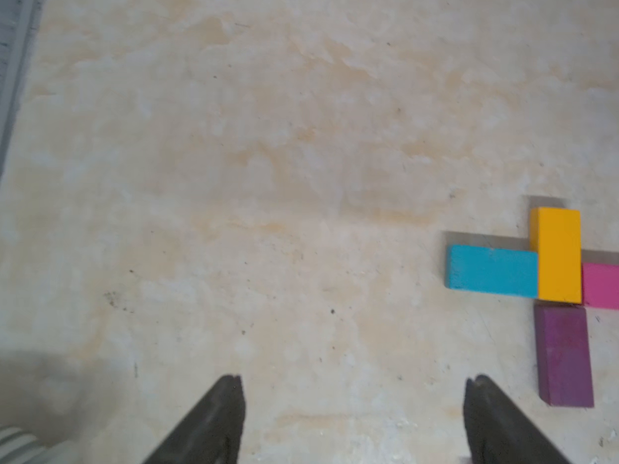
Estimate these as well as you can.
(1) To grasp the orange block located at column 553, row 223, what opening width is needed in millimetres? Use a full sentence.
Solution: The width of the orange block located at column 553, row 223 is 29mm.
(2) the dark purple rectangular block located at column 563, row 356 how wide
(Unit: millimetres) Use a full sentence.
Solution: The span of the dark purple rectangular block located at column 563, row 356 from edge to edge is 33mm.
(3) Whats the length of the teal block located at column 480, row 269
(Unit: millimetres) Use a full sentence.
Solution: A ruler laid along the teal block located at column 480, row 269 would read about 61mm.
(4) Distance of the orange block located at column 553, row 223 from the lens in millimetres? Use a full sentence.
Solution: The z-distance from the camera to the orange block located at column 553, row 223 is 233mm.
